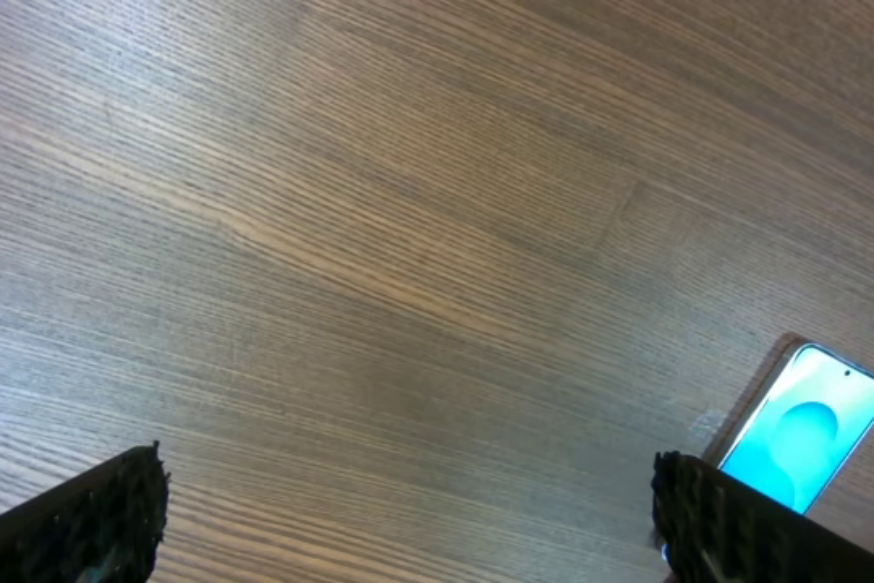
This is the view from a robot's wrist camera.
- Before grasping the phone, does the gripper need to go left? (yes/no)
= No
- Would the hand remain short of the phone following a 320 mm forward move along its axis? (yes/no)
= No
